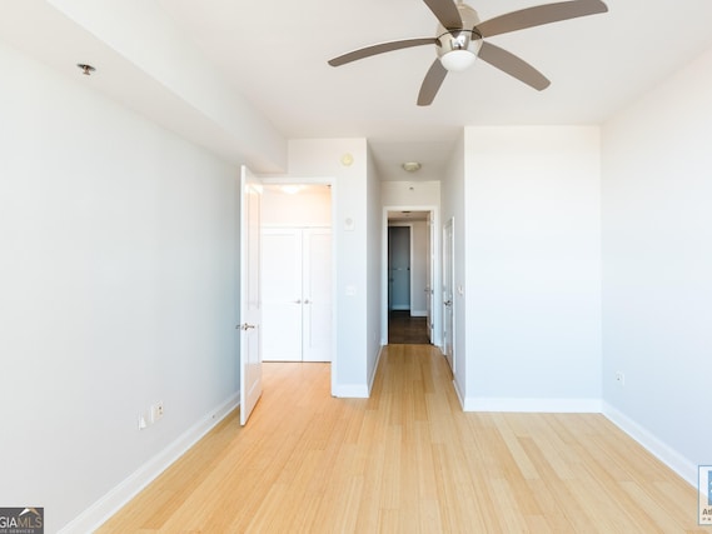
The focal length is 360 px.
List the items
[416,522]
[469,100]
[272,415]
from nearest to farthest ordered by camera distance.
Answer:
[416,522] < [469,100] < [272,415]

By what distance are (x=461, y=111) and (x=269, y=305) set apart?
11.1ft

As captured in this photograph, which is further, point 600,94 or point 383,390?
point 383,390

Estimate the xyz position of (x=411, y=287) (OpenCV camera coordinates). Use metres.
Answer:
(1.38, 0.50, 9.02)

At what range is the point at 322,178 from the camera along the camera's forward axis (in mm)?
3759

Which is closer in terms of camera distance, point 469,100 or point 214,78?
point 214,78

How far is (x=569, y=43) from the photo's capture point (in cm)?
205

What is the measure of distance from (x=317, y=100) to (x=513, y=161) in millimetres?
1864

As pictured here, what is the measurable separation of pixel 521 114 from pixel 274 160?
2223 millimetres

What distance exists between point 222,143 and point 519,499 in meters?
3.13

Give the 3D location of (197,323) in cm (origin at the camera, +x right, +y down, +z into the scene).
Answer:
(-125, 44, 289)

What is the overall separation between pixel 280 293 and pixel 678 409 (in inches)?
163

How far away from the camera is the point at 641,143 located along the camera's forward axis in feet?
8.93

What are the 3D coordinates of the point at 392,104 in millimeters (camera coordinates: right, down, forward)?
(291, -1294, 2879)

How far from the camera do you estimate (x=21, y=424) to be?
158 cm

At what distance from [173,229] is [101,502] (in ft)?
5.40

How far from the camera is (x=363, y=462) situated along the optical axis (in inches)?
99.5

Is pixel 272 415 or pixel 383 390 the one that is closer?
pixel 272 415

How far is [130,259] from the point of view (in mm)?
2192

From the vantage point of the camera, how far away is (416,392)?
387 cm

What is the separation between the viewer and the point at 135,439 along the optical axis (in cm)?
224

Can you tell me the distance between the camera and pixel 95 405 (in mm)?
1944

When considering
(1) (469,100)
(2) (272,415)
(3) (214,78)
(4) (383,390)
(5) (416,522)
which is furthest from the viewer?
(4) (383,390)
